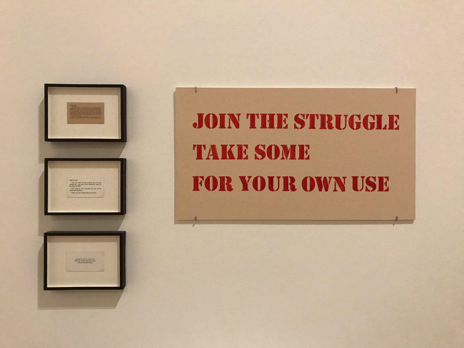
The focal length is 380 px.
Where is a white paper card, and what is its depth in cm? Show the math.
Position in the image: (85, 261)
Opposite edges: (66, 261), (104, 261)
Size in pixels = 104 - 66 = 38 px
Physical size ≈ 8.9 cm
Depth = focal length · physical size / size in pixels = 380 · 8.9 / 38 = 89.0 cm
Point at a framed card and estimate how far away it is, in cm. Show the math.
Position in the image: (84, 261)
Opposite edges: (43, 262), (125, 259)
Size in pixels = √((125 - 43)² + (262 - 259)²) = 82 px
Physical size ≈ 19.1 cm
Depth = focal length · physical size / size in pixels = 380 · 19.1 / 82 = 88.5 cm
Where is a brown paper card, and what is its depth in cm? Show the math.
Position in the image: (308, 141)
Opposite edges: (176, 154), (414, 154)
Size in pixels = 414 - 176 = 238 px
Physical size ≈ 56.6 cm
Depth = focal length · physical size / size in pixels = 380 · 56.6 / 238 = 90.4 cm
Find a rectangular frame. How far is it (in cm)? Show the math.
Position in the image: (87, 234)
Opposite edges: (43, 259), (125, 259)
Size in pixels = 125 - 43 = 82 px
Physical size ≈ 19.0 cm
Depth = focal length · physical size / size in pixels = 380 · 19.0 / 82 = 88.0 cm
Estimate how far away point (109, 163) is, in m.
0.90
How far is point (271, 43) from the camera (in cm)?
91.8
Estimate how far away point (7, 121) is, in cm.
91.4
